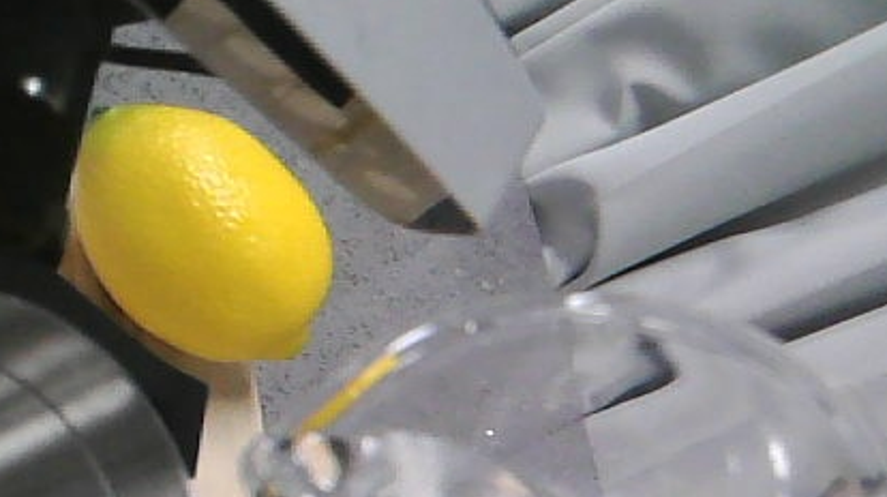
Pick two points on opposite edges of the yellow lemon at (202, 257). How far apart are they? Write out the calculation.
Actual size ≈ 7.4 cm
Endpoints: (202, 112), (202, 356)
Size in pixels = 356 − 112 = 244 px
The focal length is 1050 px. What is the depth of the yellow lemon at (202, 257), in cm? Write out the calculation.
Depth = focal length × actual size ÷ size in pixels = 1050 × 7.4 ÷ 244 = 31.8 cm
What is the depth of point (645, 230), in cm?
68.2
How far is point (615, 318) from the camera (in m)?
0.124
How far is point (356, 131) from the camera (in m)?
0.130
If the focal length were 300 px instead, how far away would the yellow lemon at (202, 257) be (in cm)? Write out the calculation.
Depth = focal length × actual size ÷ size in pixels = 300 × 7.4 ÷ 244 = 9.1 cm
